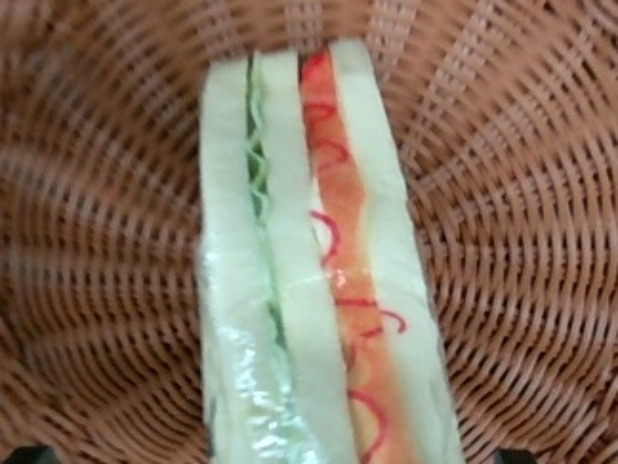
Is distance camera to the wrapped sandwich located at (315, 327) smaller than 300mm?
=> Yes
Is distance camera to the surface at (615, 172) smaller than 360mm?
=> Yes
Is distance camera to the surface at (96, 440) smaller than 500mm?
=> Yes
